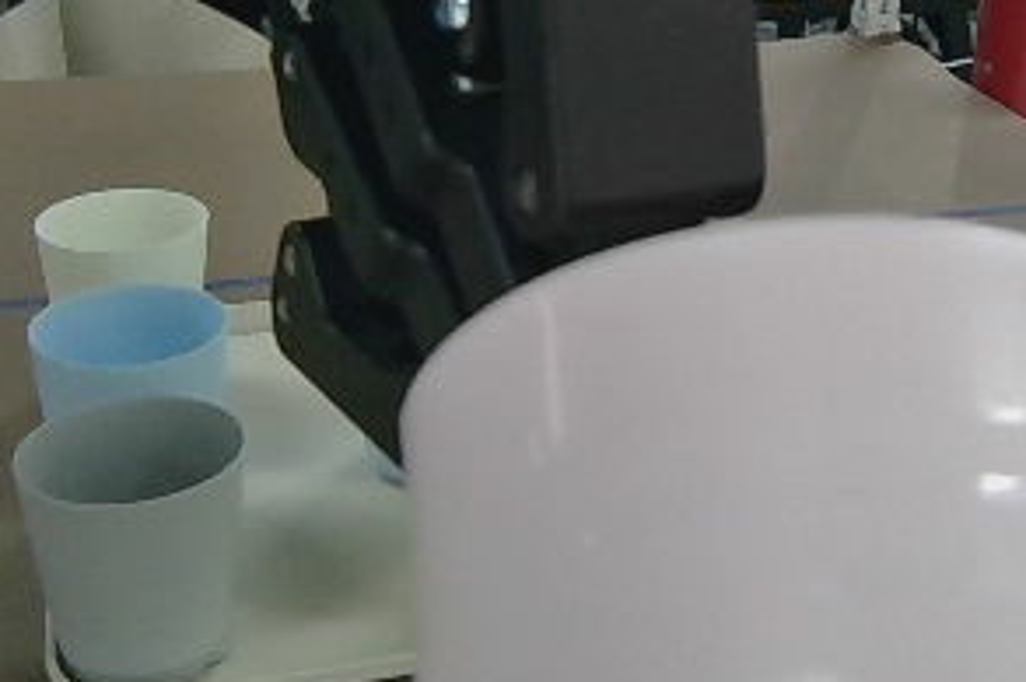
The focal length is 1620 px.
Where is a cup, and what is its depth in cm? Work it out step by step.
Position in the image: (173, 519)
Edge pixels: (36, 568), (235, 525)
Apparent size = √((235 − 36)² + (568 − 525)²) = 204 px
True size ≈ 6.6 cm
Distance from the camera = focal length × true size ÷ apparent size = 1620 × 6.6 ÷ 204 = 52.4 cm
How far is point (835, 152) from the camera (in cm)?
114.5
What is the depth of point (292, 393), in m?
0.777
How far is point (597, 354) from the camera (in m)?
0.148
